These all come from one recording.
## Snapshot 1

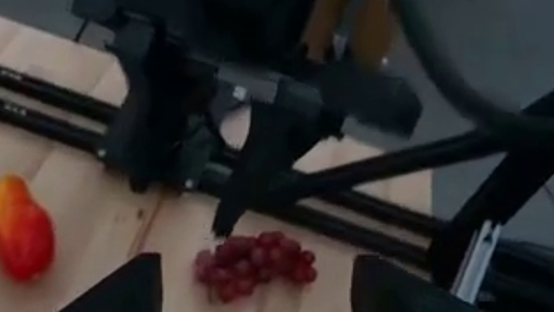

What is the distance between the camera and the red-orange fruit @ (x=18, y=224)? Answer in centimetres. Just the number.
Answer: 51.7
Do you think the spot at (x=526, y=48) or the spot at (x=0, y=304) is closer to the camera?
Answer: spot at (x=0, y=304)
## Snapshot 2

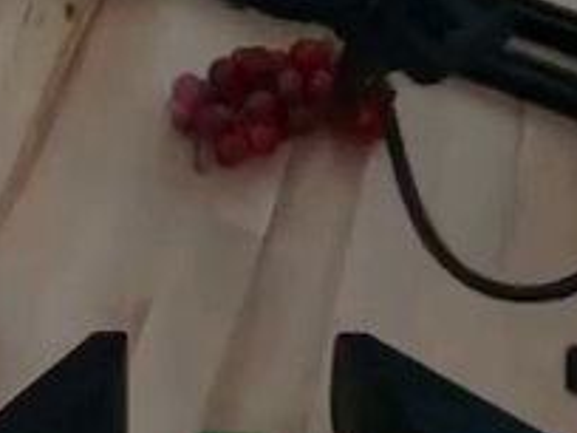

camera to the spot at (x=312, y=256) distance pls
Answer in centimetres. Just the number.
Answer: 51.9
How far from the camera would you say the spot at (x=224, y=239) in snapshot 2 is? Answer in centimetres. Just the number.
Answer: 50.6
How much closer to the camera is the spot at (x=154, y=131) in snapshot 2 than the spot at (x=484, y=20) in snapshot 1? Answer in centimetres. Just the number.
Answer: 280.4
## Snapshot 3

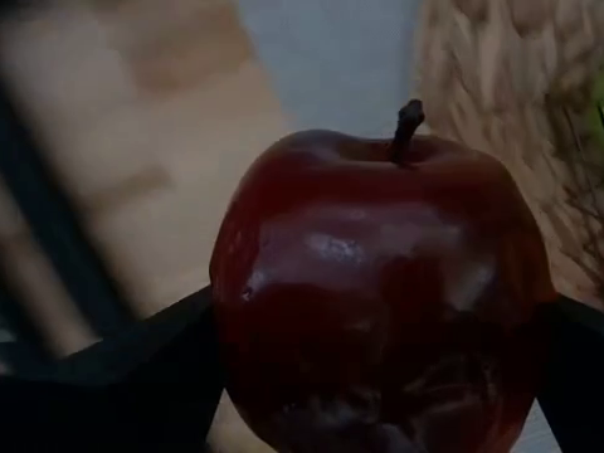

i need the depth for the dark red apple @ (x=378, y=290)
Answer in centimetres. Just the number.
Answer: 6.7
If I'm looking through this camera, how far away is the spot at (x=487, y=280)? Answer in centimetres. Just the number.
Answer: 6.8
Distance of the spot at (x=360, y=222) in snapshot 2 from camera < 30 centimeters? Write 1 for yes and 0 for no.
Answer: 0
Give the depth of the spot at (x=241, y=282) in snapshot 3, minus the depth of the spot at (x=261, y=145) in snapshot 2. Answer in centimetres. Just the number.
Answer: -43.0
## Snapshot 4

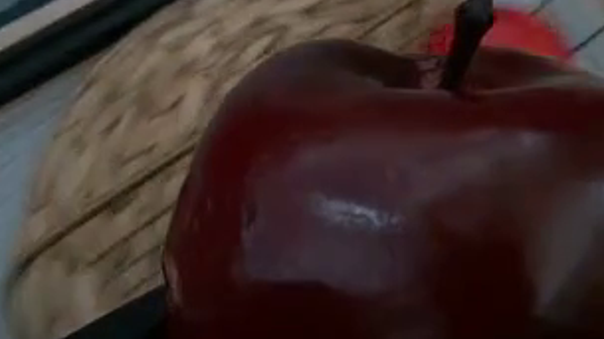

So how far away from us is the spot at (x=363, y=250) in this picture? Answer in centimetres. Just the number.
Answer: 6.9
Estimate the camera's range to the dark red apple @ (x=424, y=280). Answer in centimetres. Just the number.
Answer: 6.8
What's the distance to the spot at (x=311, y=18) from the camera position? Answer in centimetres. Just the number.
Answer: 40.1
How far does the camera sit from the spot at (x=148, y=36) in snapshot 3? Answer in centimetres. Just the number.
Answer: 20.6
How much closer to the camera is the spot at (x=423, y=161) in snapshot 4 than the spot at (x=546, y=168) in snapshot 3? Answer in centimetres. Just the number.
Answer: 12.0
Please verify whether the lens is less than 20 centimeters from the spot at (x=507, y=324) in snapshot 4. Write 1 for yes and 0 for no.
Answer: 1
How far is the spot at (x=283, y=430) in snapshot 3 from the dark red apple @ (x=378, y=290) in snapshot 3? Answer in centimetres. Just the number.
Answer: 3.6
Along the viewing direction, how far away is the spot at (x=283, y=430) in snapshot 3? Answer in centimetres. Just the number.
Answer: 8.0
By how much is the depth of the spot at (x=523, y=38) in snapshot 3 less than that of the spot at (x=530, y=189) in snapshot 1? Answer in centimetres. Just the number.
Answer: 42.1
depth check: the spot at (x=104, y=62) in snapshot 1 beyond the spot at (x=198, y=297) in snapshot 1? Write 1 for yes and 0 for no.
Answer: 1
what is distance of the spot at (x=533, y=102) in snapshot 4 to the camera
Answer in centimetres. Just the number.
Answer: 7.5
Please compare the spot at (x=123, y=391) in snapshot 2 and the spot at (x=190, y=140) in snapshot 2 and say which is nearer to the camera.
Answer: spot at (x=123, y=391) in snapshot 2
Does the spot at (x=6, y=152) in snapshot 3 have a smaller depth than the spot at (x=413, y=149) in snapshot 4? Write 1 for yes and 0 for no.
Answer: 0
